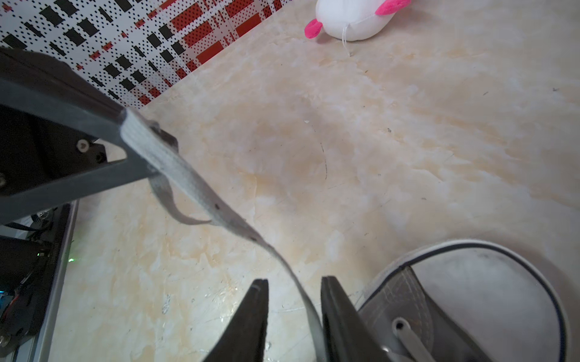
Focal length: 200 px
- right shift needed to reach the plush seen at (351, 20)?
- yep
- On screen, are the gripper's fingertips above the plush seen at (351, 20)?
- nope
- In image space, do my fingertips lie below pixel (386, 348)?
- nope
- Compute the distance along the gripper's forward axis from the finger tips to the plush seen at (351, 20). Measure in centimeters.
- approx. 26.1cm
